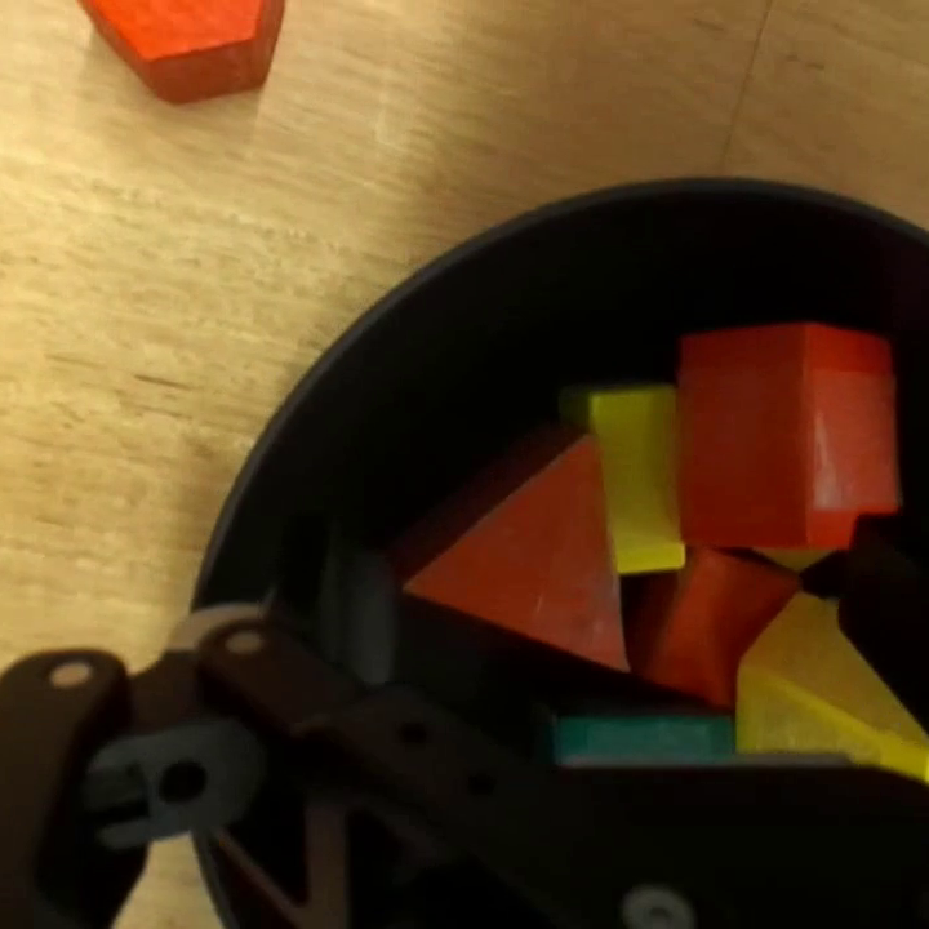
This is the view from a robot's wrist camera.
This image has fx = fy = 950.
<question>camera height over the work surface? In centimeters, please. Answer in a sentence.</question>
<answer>The camera is at 21.2 cm.</answer>
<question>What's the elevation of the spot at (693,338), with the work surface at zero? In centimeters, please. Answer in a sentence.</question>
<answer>It's 3.0 cm up.</answer>
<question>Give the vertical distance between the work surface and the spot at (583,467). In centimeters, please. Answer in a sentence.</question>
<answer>Its height is 3.9 cm.</answer>
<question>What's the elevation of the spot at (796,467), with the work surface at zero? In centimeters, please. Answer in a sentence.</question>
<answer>It's 5.2 cm up.</answer>
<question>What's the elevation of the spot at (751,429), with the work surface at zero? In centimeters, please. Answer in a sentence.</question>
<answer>It's 4.3 cm up.</answer>
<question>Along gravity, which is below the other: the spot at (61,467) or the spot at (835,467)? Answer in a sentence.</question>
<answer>The spot at (61,467) is lower.</answer>
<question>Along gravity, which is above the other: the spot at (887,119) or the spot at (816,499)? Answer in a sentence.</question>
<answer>It's the spot at (816,499).</answer>
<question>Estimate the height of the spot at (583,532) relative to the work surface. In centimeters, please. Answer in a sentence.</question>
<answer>It's 4.0 cm up.</answer>
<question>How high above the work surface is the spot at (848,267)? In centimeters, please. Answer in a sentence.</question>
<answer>Its height is 5.4 cm.</answer>
